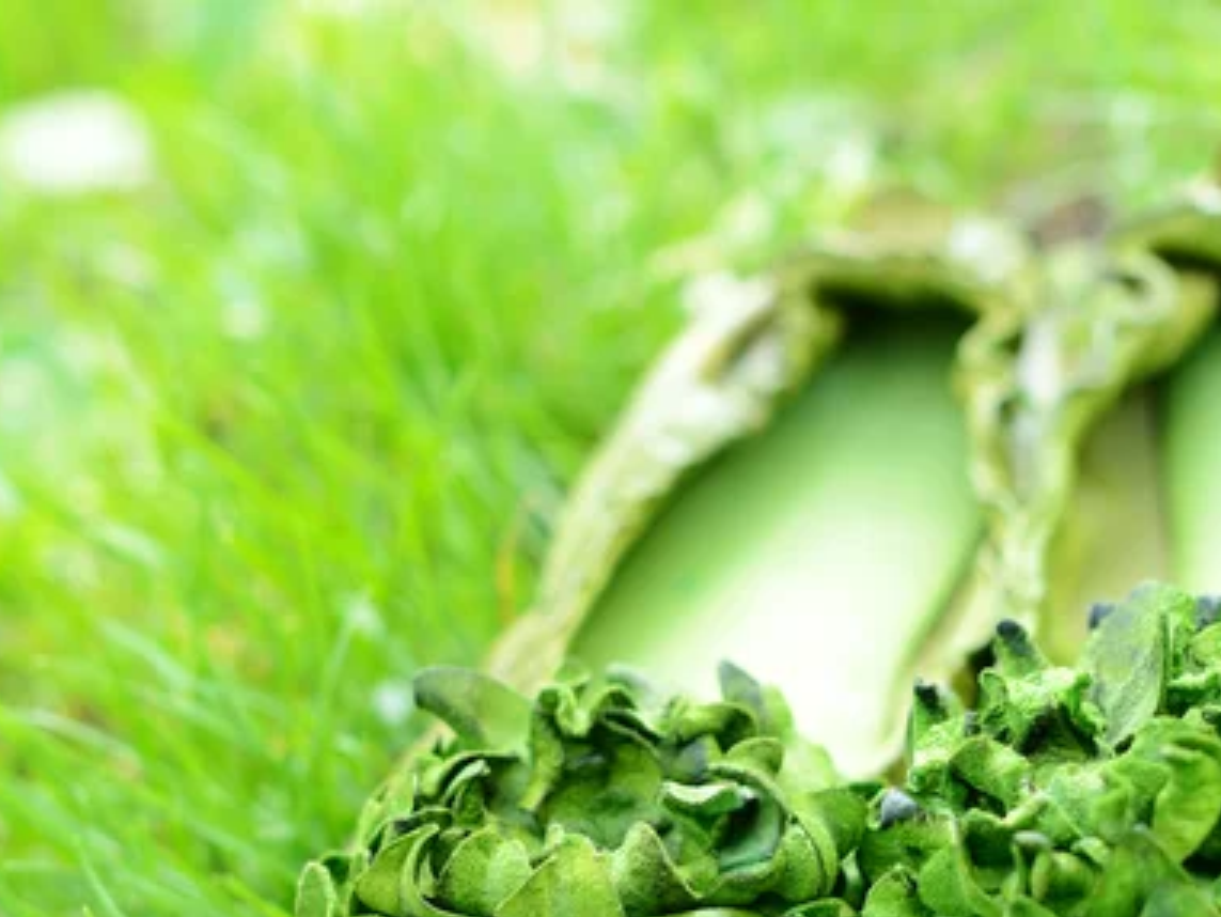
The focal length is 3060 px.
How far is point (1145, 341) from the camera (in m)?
0.51
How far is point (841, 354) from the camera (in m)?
0.54
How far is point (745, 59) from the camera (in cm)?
74.8
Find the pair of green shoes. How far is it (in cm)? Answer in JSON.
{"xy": [1049, 716], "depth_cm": 38.6}
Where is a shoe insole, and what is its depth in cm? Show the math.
Location: (815, 543)
Edges: (700, 694), (966, 322)
Size in pixels = sqrt((966 - 700)^2 + (694 - 322)^2) = 457 px
True size ≈ 7.5 cm
Distance from the camera = focal length * true size / size in pixels = 3060 * 7.5 / 457 = 50.2 cm
